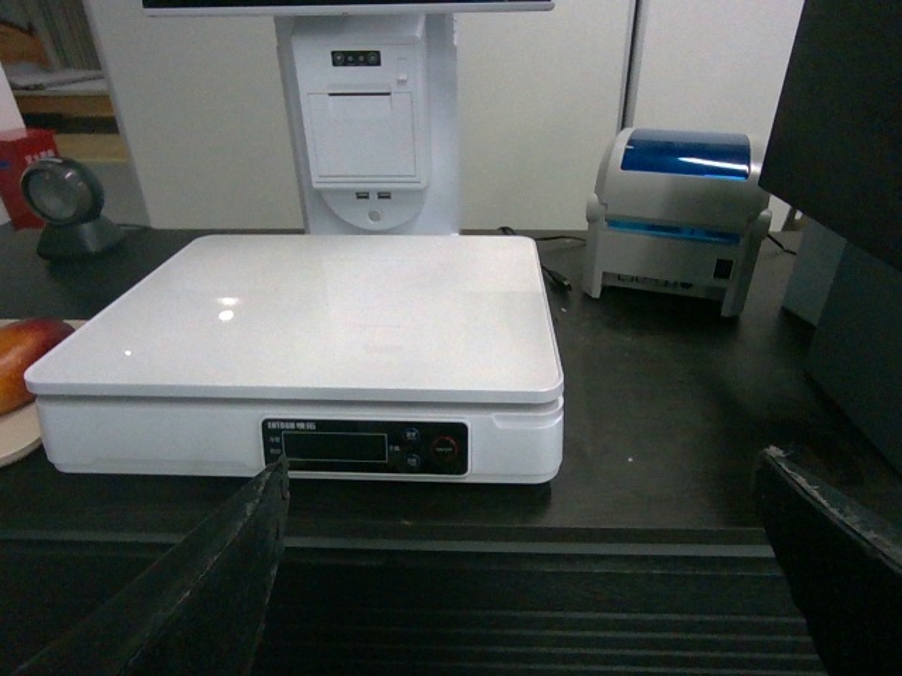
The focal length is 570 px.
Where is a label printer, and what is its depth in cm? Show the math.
Location: (680, 213)
Edge pixels: (588, 204), (768, 231)
Size in pixels = sqrt((768 - 588)^2 + (231 - 204)^2) = 182 px
True size: about 18.3 cm
Depth = focal length * true size / size in pixels = 570 * 18.3 / 182 = 57.3 cm
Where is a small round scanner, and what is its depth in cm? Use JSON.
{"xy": [62, 204], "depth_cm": 76.7}
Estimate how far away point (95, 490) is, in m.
0.398
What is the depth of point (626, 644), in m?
0.422
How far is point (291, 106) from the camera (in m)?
0.613
